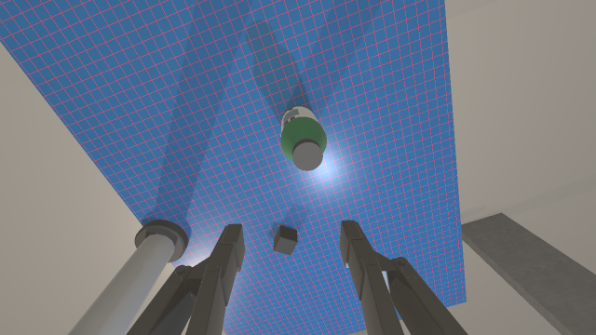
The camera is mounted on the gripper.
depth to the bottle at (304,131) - 24.5 cm
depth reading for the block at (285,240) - 42.3 cm
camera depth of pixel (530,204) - 155.7 cm
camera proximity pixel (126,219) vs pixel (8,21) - pixel (8,21)
